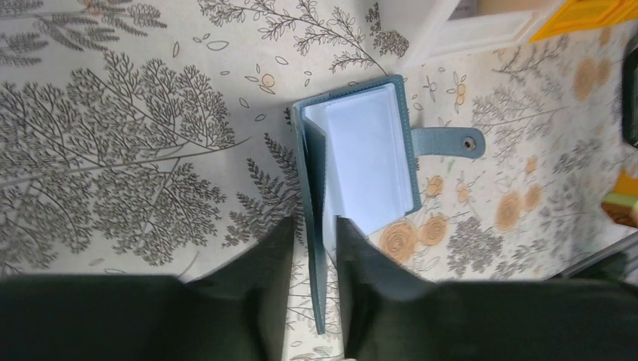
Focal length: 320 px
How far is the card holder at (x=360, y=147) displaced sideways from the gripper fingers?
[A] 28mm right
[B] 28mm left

A

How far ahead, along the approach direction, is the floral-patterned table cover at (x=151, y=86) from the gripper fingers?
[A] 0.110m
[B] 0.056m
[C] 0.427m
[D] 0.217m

B

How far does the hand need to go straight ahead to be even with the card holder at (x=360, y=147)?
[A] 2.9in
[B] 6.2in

A

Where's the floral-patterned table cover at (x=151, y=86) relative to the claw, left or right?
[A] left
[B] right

A

